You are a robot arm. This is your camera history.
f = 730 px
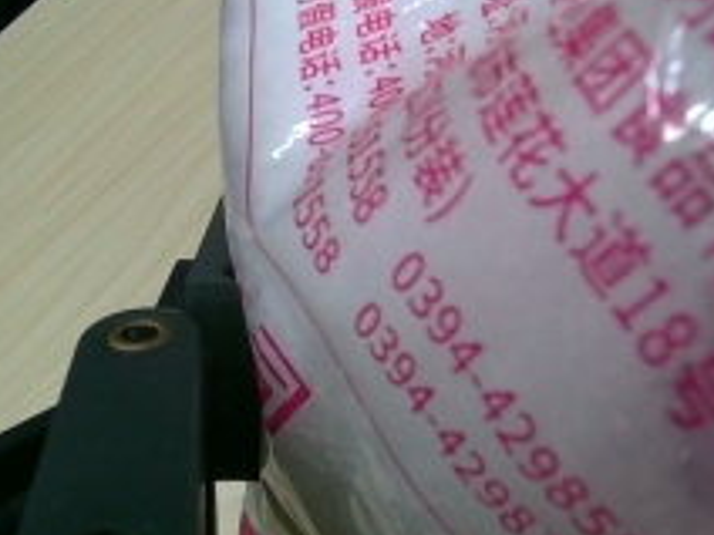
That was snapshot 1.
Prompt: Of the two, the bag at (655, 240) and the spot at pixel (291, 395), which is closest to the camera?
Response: bag at (655, 240)

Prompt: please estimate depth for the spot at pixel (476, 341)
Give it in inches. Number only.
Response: 2.3

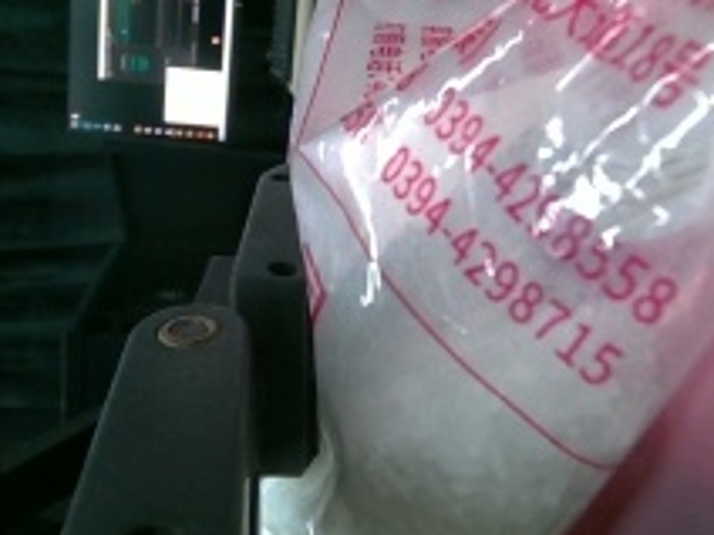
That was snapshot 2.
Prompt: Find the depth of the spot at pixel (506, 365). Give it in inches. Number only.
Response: 2.7

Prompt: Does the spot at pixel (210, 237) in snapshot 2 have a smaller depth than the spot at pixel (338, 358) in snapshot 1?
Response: No.

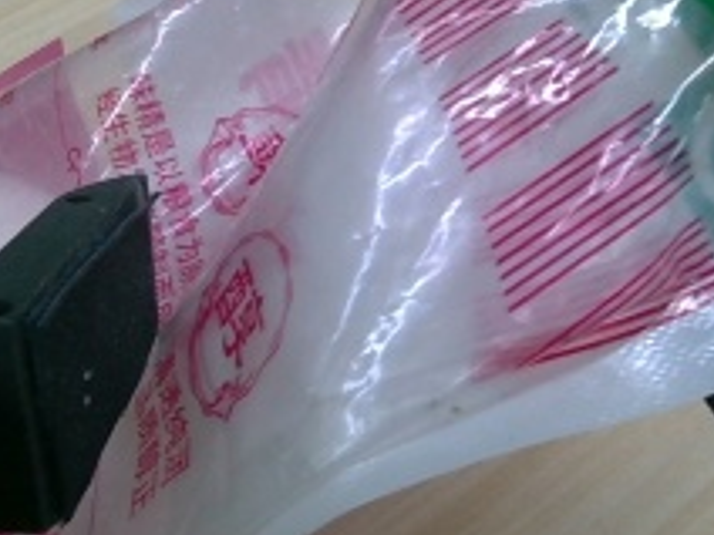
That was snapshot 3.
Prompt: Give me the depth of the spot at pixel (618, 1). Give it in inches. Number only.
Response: 3.2

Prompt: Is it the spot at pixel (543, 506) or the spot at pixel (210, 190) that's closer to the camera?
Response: spot at pixel (210, 190)

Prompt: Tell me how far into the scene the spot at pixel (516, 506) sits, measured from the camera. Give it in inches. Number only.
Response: 6.0

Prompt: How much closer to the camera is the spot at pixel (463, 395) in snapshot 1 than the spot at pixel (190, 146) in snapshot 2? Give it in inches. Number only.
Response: 72.4

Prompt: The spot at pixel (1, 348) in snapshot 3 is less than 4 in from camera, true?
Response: Yes.

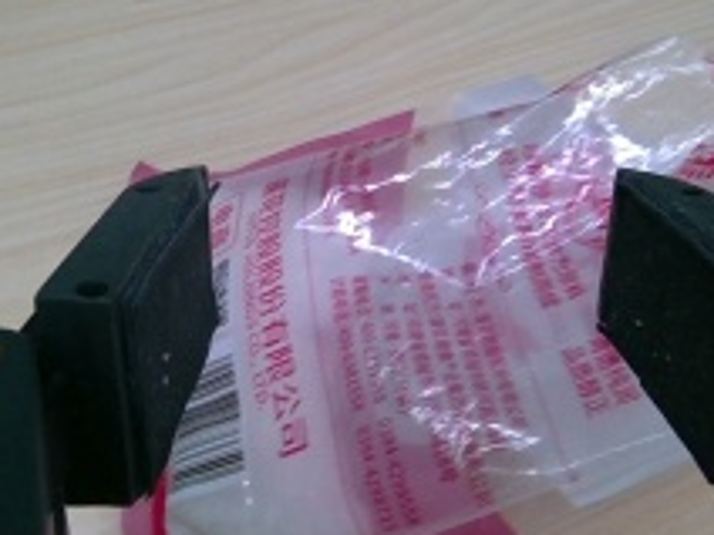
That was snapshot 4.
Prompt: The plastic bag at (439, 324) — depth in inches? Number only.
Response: 6.1

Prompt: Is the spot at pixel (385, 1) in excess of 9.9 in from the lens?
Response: Yes.

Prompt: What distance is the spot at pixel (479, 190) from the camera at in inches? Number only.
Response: 6.6

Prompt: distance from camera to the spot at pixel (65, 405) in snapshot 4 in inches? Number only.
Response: 2.9

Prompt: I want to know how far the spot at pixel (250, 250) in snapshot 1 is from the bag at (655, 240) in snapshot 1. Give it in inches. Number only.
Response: 1.7

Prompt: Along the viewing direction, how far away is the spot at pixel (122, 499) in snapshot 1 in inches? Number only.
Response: 2.2

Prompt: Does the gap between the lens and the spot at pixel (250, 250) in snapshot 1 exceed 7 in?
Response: No.

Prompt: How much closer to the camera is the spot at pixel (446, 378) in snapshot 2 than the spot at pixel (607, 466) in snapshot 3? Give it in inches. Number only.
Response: 3.3

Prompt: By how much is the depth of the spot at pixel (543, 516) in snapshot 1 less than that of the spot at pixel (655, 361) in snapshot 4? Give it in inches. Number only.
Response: 1.3

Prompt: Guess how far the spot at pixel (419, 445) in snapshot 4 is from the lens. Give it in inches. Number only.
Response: 5.6

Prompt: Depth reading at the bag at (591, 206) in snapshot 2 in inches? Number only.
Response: 2.5

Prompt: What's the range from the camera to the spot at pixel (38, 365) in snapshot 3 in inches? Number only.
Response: 2.7

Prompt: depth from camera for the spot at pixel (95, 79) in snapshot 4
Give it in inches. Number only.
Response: 11.9

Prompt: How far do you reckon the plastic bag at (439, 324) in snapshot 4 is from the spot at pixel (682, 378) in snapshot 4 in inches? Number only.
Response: 2.7

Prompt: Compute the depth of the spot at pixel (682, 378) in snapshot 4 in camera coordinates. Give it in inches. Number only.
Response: 3.5

